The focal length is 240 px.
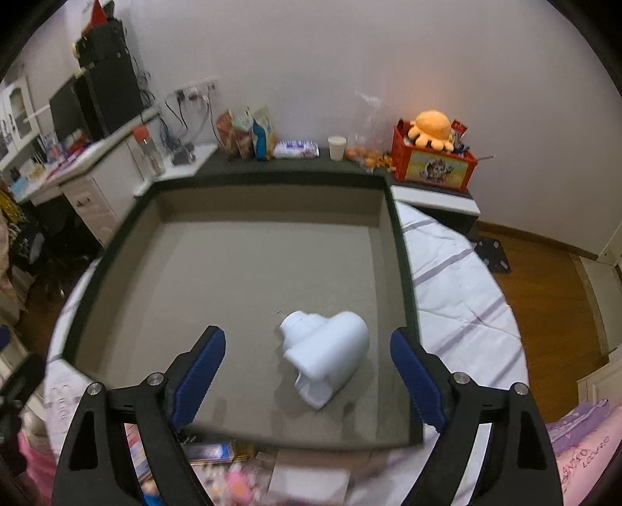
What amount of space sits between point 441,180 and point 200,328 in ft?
3.19

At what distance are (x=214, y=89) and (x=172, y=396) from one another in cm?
117.9

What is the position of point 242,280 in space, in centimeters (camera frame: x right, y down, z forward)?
(-6.0, 1.2, 22.2)

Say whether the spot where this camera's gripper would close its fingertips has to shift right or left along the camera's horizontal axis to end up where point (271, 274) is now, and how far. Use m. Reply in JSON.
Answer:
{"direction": "left", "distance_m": 0.034}

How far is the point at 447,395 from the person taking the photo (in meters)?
0.06

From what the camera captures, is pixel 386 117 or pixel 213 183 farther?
pixel 386 117

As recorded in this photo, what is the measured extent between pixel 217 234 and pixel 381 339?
8.05 inches

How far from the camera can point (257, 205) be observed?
0.26 metres

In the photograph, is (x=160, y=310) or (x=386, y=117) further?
(x=386, y=117)

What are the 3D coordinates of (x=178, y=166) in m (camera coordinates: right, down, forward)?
(-0.585, -0.459, 0.918)

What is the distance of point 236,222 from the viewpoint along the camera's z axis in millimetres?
268

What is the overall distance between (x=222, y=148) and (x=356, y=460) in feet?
4.13

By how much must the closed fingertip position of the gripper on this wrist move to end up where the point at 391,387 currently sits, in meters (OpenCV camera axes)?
(0.064, 0.055, 0.029)

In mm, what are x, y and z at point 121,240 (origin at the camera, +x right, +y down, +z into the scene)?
(-201, -29, 203)

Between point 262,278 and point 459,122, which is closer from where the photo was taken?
point 262,278

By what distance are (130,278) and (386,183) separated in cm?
29.5

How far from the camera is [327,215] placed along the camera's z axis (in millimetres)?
260

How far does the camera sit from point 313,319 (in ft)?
0.52

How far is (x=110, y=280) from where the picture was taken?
189mm

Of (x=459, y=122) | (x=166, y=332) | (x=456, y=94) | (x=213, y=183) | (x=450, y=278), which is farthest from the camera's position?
(x=459, y=122)

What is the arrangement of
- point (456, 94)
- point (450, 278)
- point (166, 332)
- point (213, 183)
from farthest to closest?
point (456, 94) → point (213, 183) → point (450, 278) → point (166, 332)

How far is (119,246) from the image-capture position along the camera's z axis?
200mm

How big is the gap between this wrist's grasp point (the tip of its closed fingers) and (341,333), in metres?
0.02

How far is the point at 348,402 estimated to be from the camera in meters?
0.15

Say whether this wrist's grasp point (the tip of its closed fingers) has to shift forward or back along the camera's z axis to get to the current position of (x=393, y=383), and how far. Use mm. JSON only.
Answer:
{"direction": "forward", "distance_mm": 29}

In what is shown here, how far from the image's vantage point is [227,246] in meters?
0.25

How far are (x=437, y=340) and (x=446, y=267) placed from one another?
0.272ft
